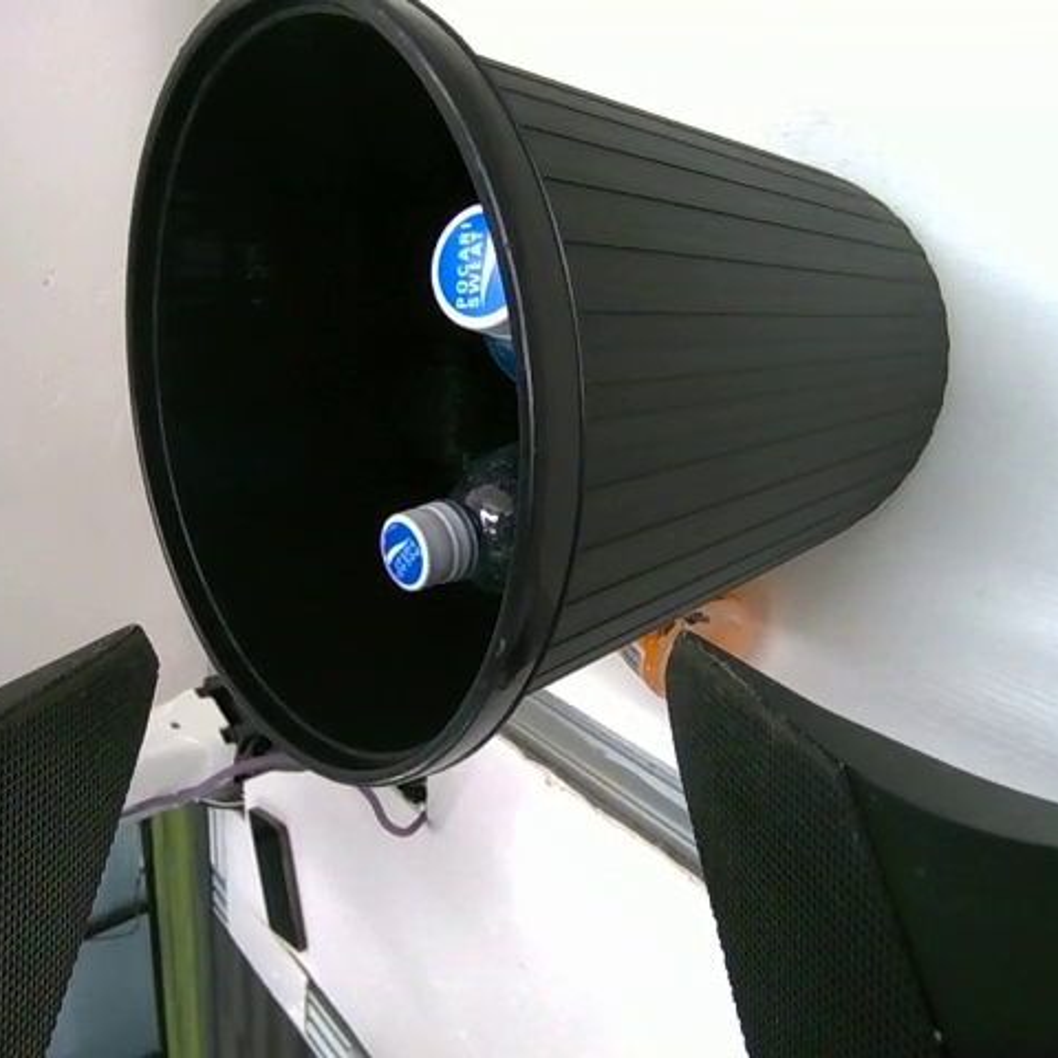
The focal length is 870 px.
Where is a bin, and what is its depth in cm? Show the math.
Location: (726, 318)
Opposite edges: (334, 777), (612, 103)
Apparent size = √((612 - 334)² + (777 - 103)²) = 729 px
True size ≈ 21.7 cm
Depth = focal length × true size / apparent size = 870 × 21.7 / 729 = 25.9 cm
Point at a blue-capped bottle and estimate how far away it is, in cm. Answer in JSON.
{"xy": [441, 541], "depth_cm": 33.5}
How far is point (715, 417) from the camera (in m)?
0.24
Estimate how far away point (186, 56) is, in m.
0.26
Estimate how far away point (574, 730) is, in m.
0.58
